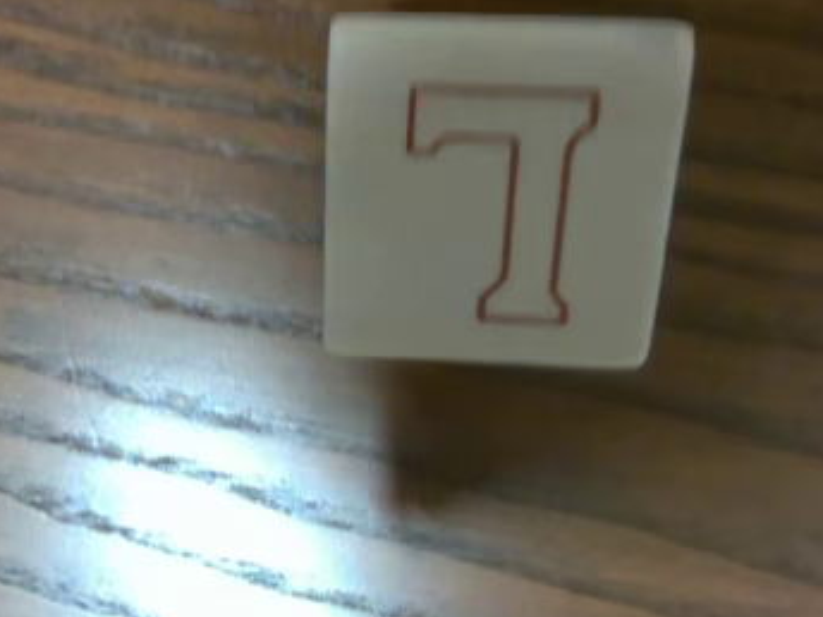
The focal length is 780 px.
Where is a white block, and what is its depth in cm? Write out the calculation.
Pixel: (503, 115)
Edges: (327, 184), (672, 195)
Apparent span = √((672 - 327)² + (195 - 184)²) = 345 px
Real span ≈ 2.9 cm
Distance = focal length · real span / apparent span = 780 · 2.9 / 345 = 6.6 cm
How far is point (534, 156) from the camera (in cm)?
6.5
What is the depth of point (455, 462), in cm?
10.9
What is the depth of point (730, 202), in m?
0.094
